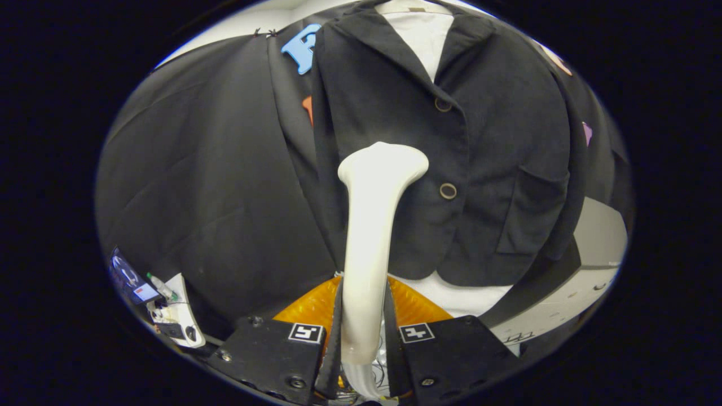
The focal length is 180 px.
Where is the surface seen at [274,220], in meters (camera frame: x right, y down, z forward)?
(-0.471, 0.089, 0.855)

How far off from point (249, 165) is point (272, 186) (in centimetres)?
17.4

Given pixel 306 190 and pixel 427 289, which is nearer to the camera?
pixel 427 289

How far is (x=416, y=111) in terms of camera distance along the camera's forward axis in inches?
7.66

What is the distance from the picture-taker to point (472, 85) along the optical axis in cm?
14.4

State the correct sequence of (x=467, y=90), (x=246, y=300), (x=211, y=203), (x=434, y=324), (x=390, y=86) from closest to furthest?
(x=434, y=324)
(x=467, y=90)
(x=390, y=86)
(x=211, y=203)
(x=246, y=300)

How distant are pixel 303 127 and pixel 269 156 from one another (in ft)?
0.75

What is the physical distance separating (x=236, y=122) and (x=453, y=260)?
3.036 ft

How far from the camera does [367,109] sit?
0.725 ft

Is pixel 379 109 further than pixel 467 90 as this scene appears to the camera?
Yes

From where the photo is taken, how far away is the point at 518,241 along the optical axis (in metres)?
0.19

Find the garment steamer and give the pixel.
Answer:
(369,243)

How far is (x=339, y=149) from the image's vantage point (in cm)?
28.2

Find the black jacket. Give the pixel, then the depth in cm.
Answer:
(451, 146), 19.5 cm

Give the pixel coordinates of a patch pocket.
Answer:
(533,208)

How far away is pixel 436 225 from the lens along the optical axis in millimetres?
242

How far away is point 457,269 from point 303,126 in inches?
34.39

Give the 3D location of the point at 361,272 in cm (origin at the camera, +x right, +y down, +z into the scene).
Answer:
(-0.3, 5.3, 11.7)

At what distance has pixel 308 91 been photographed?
0.68 metres

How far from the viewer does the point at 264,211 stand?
2.617ft
